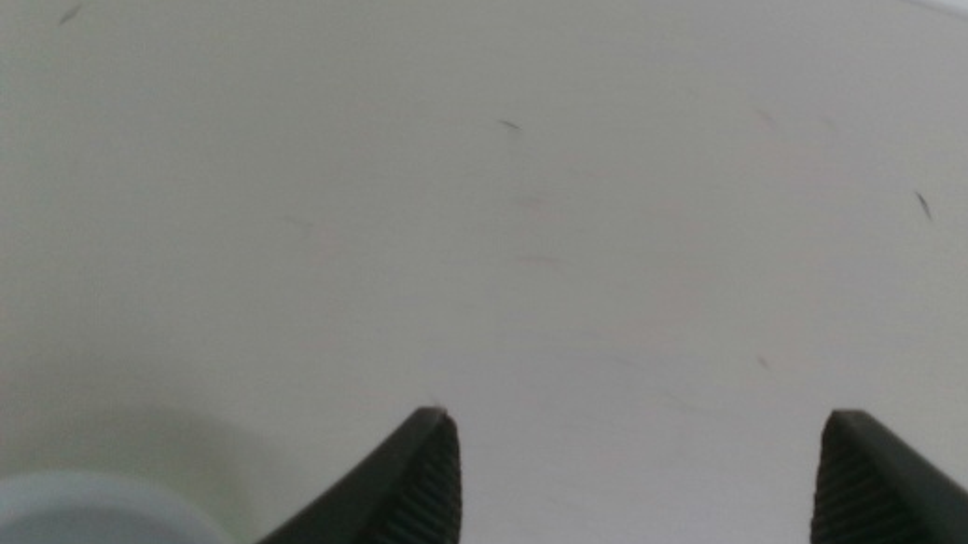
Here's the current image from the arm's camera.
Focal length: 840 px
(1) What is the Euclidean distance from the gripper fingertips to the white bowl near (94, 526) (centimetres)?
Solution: 31.5
